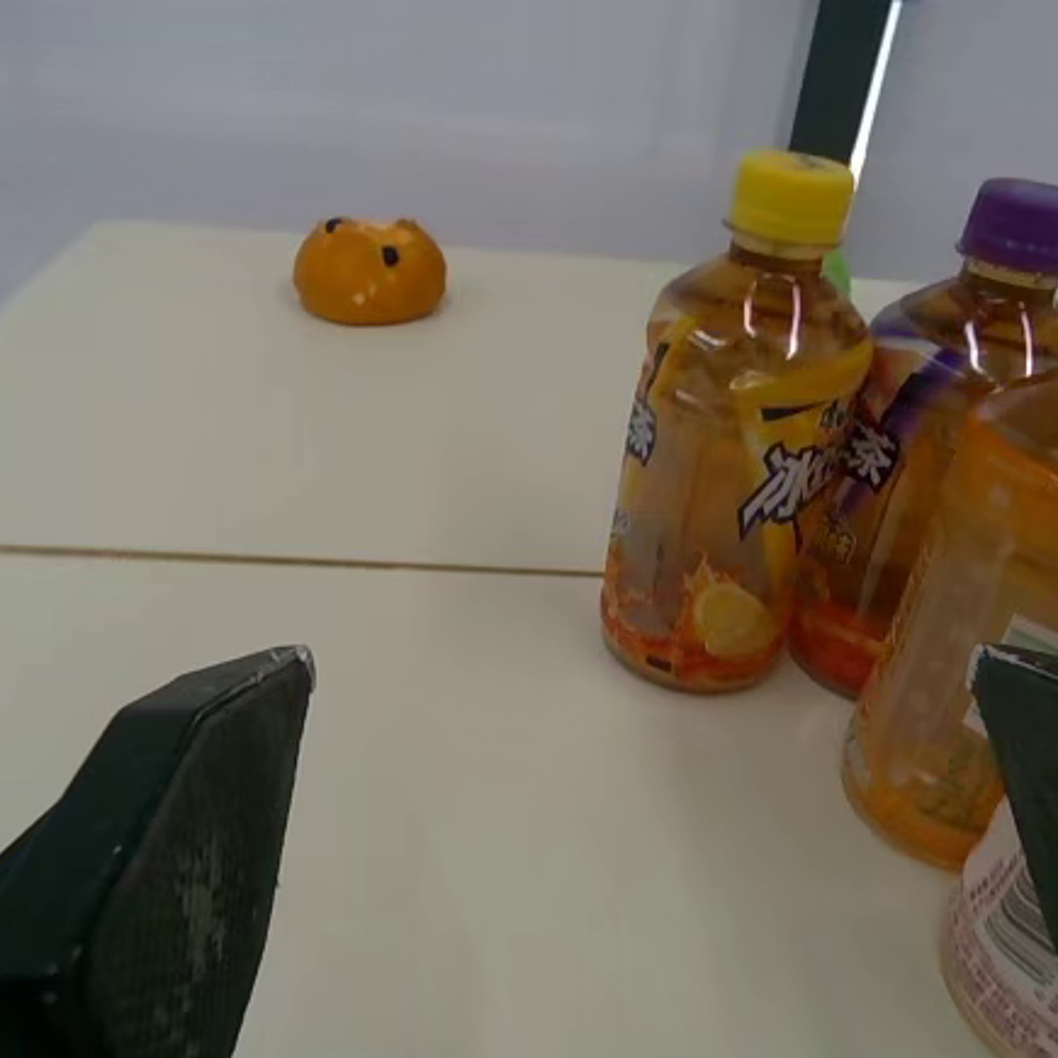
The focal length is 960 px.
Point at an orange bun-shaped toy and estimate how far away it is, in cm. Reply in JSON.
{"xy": [361, 273], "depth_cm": 50.7}
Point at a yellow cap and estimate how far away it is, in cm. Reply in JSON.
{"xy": [789, 195], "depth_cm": 22.8}
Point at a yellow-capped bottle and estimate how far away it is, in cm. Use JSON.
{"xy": [757, 346], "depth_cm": 23.8}
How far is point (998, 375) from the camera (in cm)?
24.1
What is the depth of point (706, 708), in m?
0.297
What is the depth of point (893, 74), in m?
0.770
